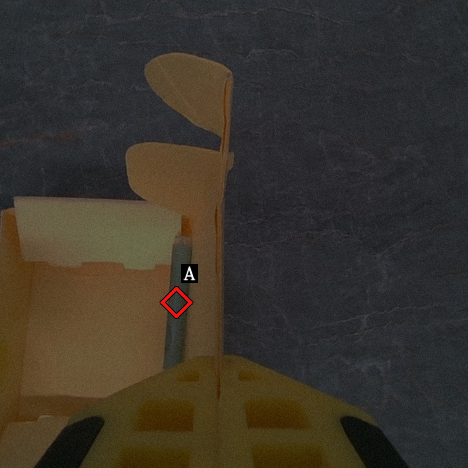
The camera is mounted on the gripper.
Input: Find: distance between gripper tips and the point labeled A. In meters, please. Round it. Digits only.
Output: 0.15
